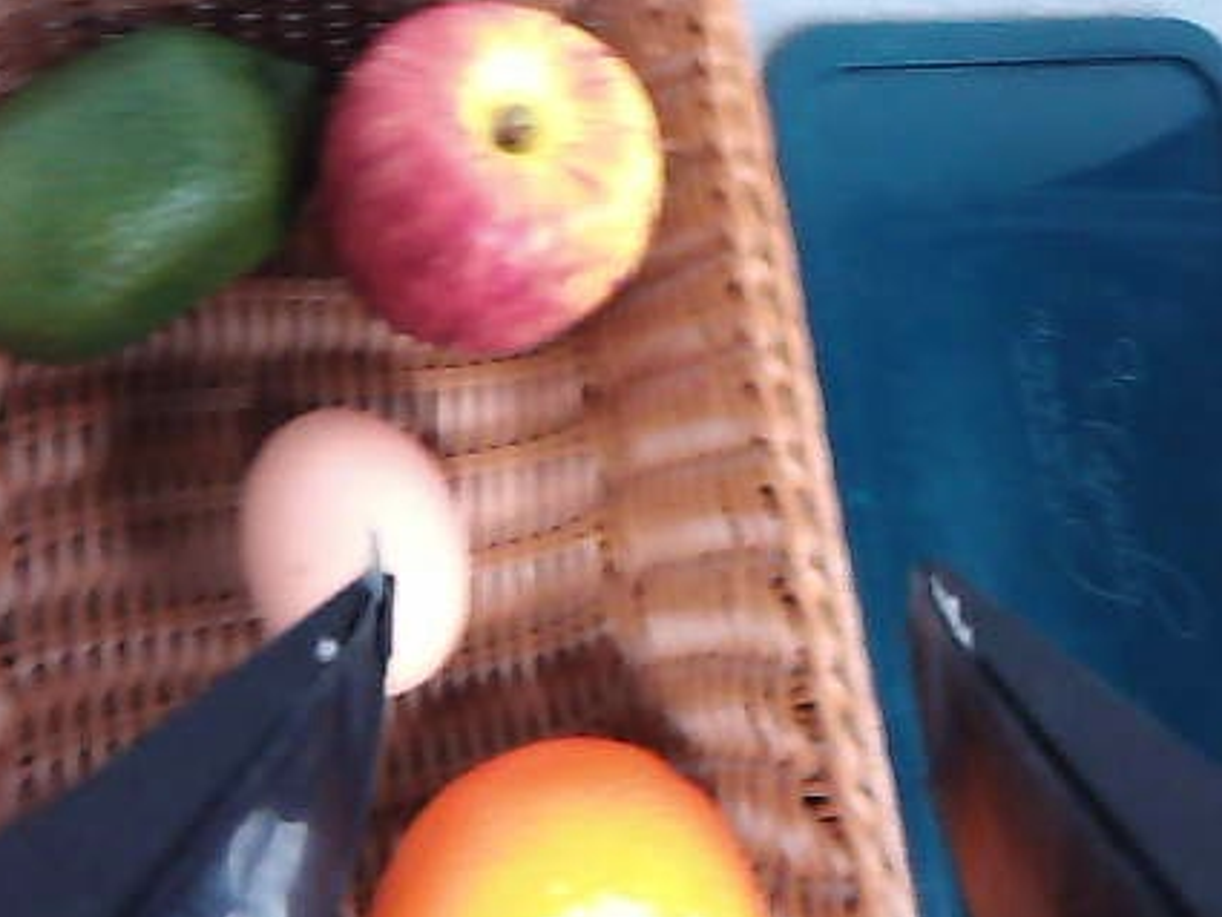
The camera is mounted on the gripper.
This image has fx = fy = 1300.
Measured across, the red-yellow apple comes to 67 mm.
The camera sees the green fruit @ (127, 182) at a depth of 245 mm.
